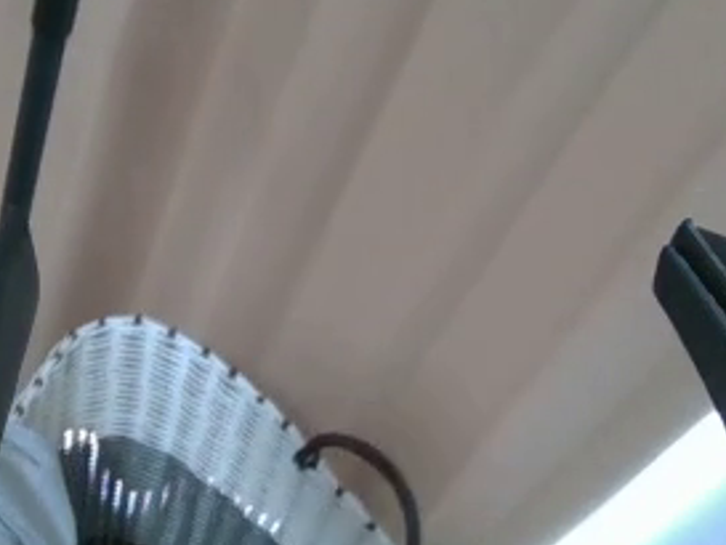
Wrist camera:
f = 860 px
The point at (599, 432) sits one thousand one hundred fifty-three millimetres from the camera.
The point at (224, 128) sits eight hundred thirty-five millimetres from the camera.
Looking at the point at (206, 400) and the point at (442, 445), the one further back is the point at (442, 445).
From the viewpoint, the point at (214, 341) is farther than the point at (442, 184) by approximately one hundred forty-two millimetres.
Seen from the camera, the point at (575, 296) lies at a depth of one thousand thirteen millimetres.
